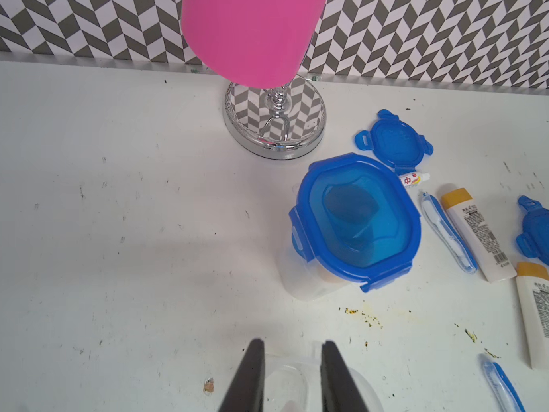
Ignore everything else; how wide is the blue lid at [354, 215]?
8.4 centimetres
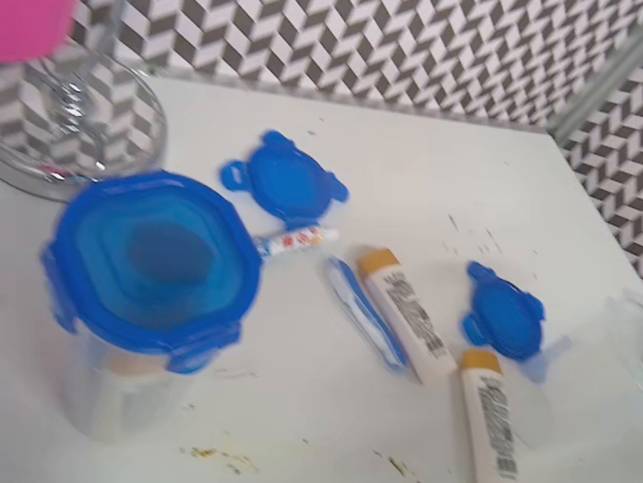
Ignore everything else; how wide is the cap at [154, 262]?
8.6 centimetres
